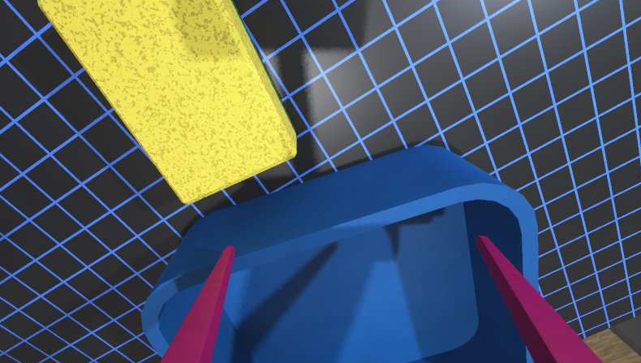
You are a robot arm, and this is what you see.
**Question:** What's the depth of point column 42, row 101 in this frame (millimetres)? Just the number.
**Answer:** 139

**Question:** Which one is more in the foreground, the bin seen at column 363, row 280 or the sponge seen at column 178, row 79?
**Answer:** sponge

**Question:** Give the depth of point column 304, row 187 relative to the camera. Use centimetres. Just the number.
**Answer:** 16.1

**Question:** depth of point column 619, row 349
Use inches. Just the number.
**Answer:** 66.9

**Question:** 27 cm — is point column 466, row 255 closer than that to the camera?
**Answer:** Yes.

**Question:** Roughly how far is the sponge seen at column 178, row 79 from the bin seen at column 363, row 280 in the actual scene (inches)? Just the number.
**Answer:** 6.3

